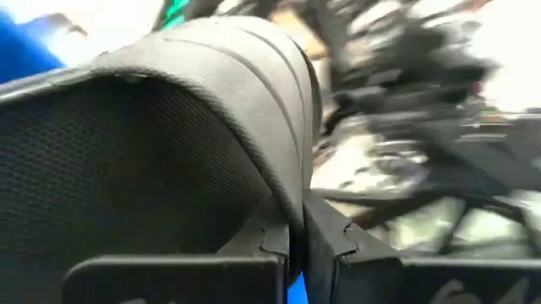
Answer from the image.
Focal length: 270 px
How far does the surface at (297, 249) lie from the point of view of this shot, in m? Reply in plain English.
In this image, the depth of the surface at (297, 249) is roughly 0.083 m.
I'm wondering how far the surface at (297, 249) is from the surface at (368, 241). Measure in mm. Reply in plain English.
Straight-line distance, the surface at (368, 241) to the surface at (297, 249): 25 mm.
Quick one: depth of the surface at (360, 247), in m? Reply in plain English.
From the viewpoint of this photo, the surface at (360, 247) is 0.061 m away.
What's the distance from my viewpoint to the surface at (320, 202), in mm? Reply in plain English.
The surface at (320, 202) sits 89 mm from the camera.
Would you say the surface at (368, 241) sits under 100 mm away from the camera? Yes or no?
Yes.
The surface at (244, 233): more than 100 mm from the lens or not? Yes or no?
No.
